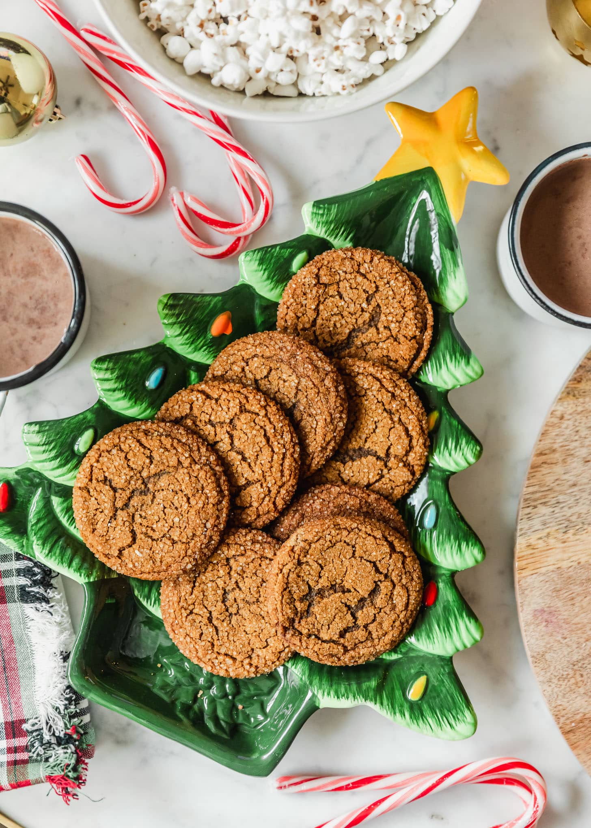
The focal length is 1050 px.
I want to know how far the yellow ceramic star at column 444, row 147 is from the red and white striped candy cane at column 221, row 138. Round it. Reply in plain English.

They're about 11cm apart.

What's the distance from my viewpoint to the yellow ceramic star? Round it. Reply in plain English.

Its depth is about 51cm.

Camera-to-red and white striped candy cane at column 221, row 138 range? Round it. Reply in plain English.

Maybe 53cm.

